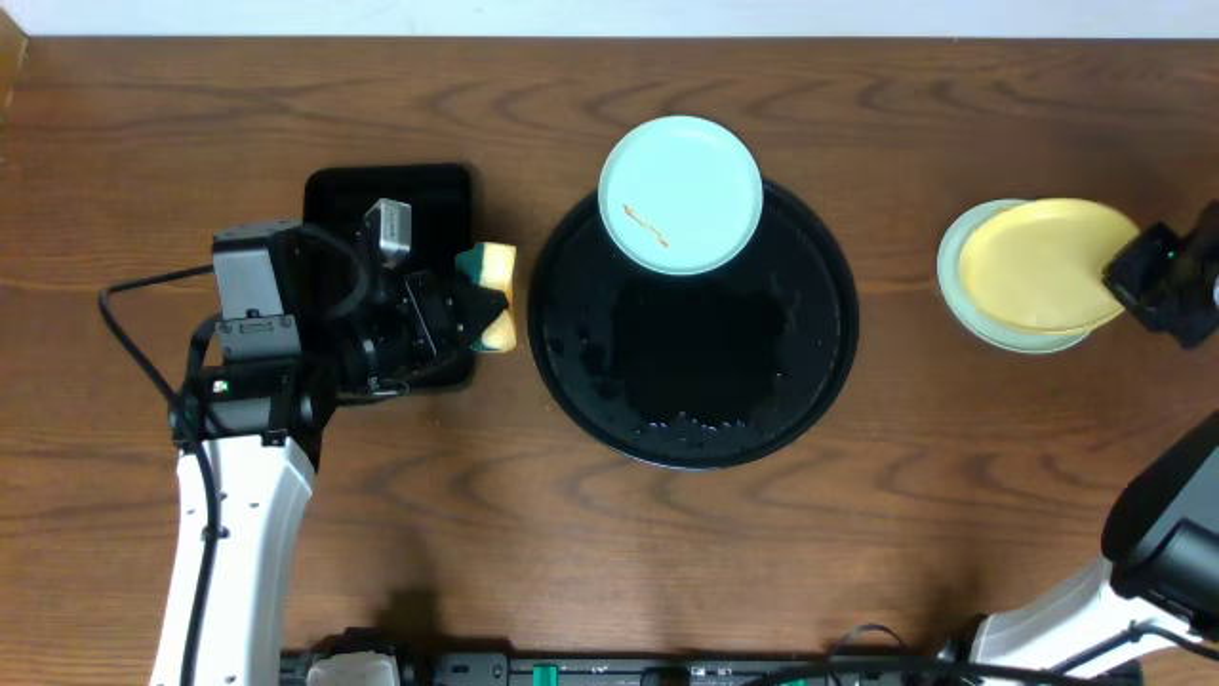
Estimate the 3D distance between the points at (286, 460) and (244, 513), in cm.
3.7
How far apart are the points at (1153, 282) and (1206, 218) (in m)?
0.123
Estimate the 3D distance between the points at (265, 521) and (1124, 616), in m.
0.509
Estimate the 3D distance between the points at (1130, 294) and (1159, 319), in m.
0.031
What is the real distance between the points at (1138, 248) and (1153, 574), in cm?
39.0
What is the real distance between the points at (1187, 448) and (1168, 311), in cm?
31.7
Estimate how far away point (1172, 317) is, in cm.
76.0
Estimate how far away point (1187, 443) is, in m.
0.490
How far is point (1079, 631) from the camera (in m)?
0.566
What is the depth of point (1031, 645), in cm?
60.9
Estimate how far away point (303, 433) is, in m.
0.524
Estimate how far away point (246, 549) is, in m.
0.458
